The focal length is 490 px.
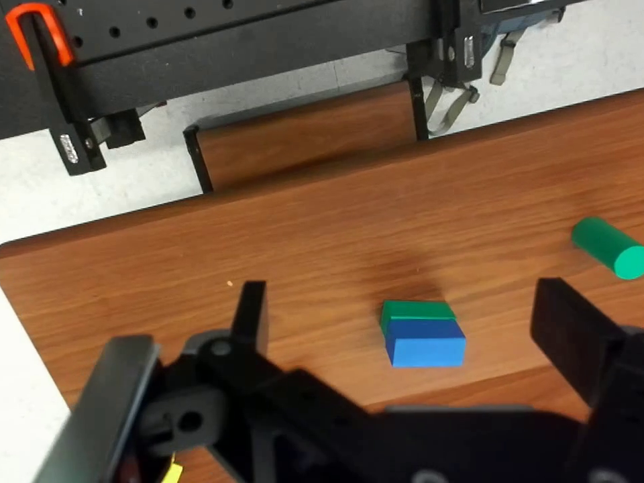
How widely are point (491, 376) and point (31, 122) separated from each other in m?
0.471

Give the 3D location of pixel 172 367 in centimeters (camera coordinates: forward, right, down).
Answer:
(11.5, -3.5, 3.0)

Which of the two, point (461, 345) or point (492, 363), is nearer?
point (461, 345)

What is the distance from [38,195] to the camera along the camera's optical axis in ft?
3.823

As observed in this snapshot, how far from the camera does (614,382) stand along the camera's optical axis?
0.311 feet

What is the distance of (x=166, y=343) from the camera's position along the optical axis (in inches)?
18.10

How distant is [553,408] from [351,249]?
11.64 inches

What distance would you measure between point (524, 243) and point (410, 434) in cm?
40.3

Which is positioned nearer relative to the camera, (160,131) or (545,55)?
(545,55)

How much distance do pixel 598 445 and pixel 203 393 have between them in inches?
3.03

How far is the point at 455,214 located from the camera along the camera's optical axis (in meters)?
0.430

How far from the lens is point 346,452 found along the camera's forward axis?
0.246 feet

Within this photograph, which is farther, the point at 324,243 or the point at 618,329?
the point at 324,243

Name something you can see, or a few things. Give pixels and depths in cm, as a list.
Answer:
- blue block (426, 350): 42.2 cm

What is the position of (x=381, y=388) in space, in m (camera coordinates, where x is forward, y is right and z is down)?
(0.497, 0.060, 0.149)

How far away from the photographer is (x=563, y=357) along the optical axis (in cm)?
14.2

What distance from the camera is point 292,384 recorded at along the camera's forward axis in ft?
0.306

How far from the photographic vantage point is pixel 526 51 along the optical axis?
100.5 cm
